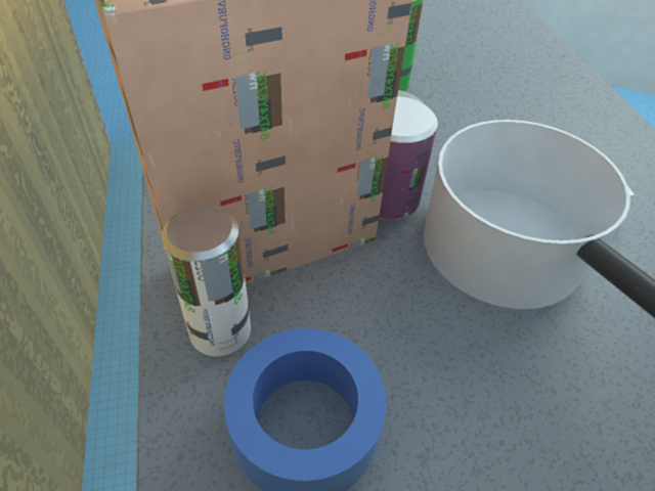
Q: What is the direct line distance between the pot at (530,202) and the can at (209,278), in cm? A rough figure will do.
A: 39 centimetres
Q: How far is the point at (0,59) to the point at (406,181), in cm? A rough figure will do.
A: 103 centimetres
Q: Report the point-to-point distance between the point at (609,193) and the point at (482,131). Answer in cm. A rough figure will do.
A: 13 centimetres
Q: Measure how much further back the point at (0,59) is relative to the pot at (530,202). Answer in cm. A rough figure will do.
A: 54 centimetres
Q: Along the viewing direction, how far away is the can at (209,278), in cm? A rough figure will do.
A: 37 centimetres
